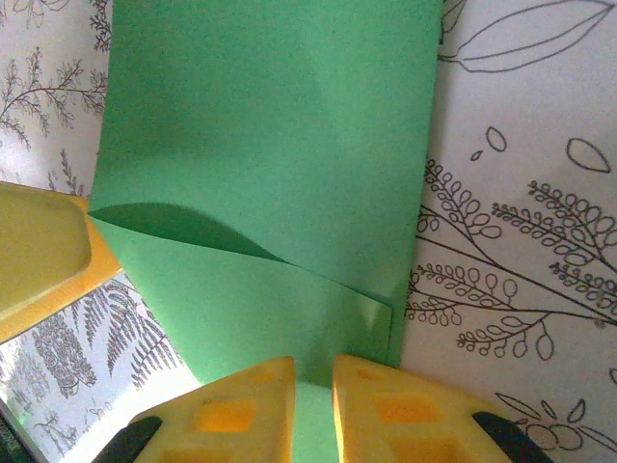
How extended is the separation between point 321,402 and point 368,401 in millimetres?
30

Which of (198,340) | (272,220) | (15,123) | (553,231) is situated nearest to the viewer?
(553,231)

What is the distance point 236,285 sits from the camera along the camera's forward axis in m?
0.099

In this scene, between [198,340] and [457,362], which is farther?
[198,340]

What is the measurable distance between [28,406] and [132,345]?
18.7 centimetres

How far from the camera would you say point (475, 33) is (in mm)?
62

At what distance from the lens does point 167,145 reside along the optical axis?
10.1 cm

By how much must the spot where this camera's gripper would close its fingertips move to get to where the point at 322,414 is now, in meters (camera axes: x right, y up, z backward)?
(0.002, -0.011, -0.002)

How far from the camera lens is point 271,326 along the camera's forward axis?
97 millimetres

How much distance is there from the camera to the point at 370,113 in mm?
72

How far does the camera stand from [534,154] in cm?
6.0

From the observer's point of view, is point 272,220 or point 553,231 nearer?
point 553,231

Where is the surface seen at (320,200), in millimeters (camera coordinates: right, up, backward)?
(2, 7, -82)

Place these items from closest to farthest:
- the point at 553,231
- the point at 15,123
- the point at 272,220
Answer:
the point at 553,231
the point at 272,220
the point at 15,123

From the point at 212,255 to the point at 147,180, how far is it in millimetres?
30

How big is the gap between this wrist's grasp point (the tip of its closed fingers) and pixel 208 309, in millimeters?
36

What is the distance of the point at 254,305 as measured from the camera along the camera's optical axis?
3.85 inches

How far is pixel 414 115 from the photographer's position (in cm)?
6.9

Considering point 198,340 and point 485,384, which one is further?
point 198,340

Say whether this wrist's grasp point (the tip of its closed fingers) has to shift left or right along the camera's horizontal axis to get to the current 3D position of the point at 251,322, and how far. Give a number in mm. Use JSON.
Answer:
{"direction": "left", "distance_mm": 17}

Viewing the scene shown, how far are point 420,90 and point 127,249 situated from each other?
0.095 m

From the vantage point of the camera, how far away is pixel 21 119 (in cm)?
17.0

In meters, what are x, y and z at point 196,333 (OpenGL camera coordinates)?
(-0.034, -0.031, -0.112)

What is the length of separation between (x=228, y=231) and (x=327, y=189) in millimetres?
31

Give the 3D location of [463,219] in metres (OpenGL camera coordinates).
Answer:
(0.028, 0.002, -0.069)

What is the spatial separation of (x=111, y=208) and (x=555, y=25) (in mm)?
115

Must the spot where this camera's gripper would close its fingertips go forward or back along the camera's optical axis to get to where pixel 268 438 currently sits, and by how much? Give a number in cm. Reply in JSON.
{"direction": "back", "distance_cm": 3.6}
